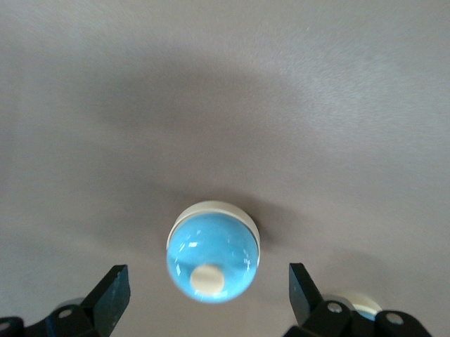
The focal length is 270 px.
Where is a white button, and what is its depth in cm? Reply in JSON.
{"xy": [208, 277], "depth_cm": 15.0}
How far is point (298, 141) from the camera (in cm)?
16.7
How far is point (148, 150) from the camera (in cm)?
17.6
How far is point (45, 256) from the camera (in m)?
0.206
